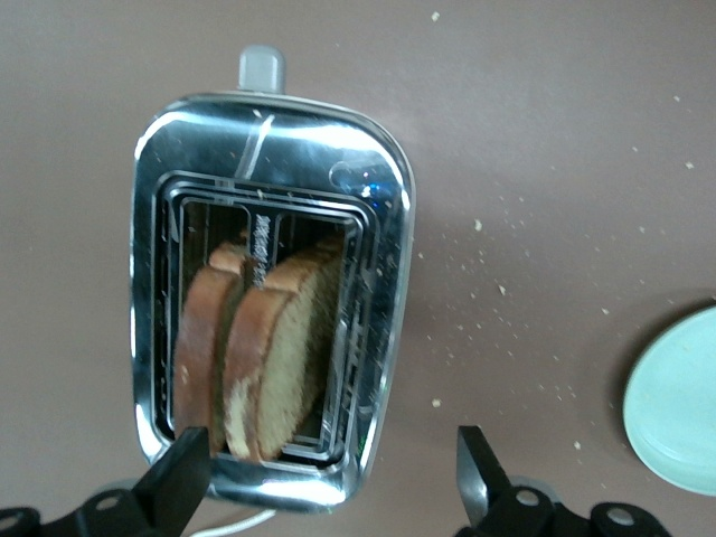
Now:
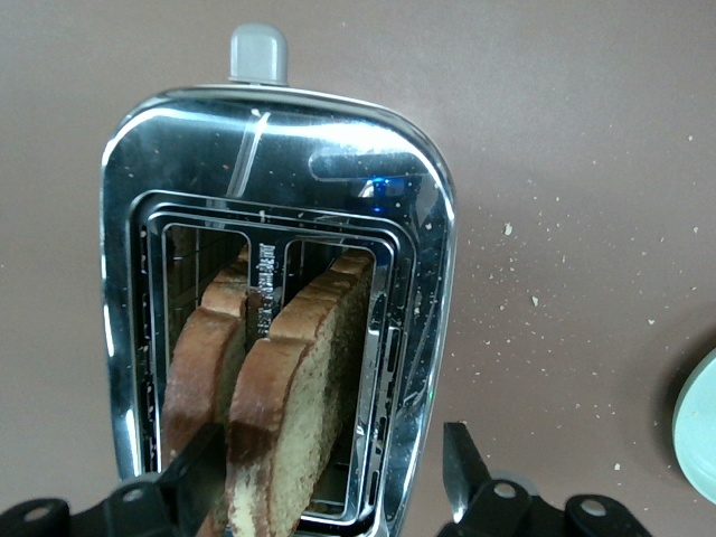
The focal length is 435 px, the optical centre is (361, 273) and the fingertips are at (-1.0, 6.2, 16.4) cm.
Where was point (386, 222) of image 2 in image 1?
[356, 201]
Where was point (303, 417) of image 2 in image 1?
[287, 355]
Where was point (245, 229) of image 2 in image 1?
[246, 205]
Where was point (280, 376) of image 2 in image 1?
[269, 313]
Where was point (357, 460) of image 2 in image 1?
[331, 400]
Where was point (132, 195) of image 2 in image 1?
[159, 174]
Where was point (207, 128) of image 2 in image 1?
[220, 124]
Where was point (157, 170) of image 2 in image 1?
[179, 156]
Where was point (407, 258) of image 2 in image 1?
[372, 230]
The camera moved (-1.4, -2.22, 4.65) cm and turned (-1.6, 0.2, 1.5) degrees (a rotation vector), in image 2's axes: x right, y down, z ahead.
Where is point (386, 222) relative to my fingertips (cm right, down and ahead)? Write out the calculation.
Same point in image 1: (356, 201)
Lens distortion: small
Corrected for the turn = (356, 201) rotated by (1.6, -0.2, -1.5) degrees = (352, 189)
Parallax in x = 352 - 386 = -34 px
Pixels from centre = 352 - 361 = -9 px
Depth = (focal length * move right - pixels from centre * move ahead) / parallax = (435 * (-1.4) - (-9) * 4.65) / (-34) = (-609 - (-41.85)) / (-34) = -567.15 / (-34) = 16.7 cm
Right of the camera = (x - centre x) * depth / focal length = (386 - 361) * 16.7 / 435 = 1.0 cm
Down from the camera = (y - centre y) * depth / focal length = (222 - 273) * 16.7 / 435 = -2.0 cm
Offset = (right, down, depth) - fingertips = (1.0, -2.0, 16.7) - (-1.0, 6.2, 16.4) = (2.0, -8.2, 0.3) cm
Would closing now pinch that exact spot? no
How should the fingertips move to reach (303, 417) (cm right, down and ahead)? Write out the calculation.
Same point in image 1: (287, 355)
Lens distortion: small
Corrected for the turn = (287, 355) rotated by (1.6, -0.2, -1.5) degrees = (288, 344)
Parallax in y = 344 - 417 = -73 px
Pixels from centre = 344 - 273 = 71 px
Depth = (focal length * move down - pixels from centre * move ahead) / parallax = (435 * (-2.22) - 71 * 4.65) / (-73) = (-965.7 - 330.15) / (-73) = -1295.85 / (-73) = 17.8 cm
Right of the camera = (x - centre x) * depth / focal length = (303 - 361) * 17.8 / 435 = -2.4 cm
Down from the camera = (y - centre y) * depth / focal length = (417 - 273) * 17.8 / 435 = 5.9 cm
Offset = (right, down, depth) - fingertips = (-2.4, 5.9, 17.8) - (-1.0, 6.2, 16.4) = (-1.4, -0.3, 1.4) cm
Would closing now pinch that exact spot? maybe
